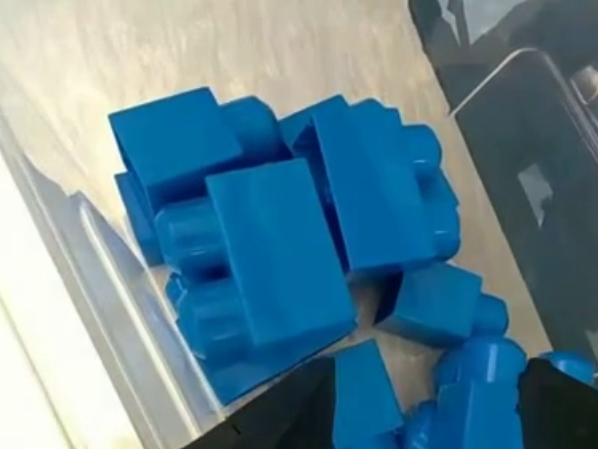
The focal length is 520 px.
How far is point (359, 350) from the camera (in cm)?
21.9
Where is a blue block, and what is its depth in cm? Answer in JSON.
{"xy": [127, 194], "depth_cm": 20.2}
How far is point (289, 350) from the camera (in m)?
0.187
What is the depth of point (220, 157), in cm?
18.3
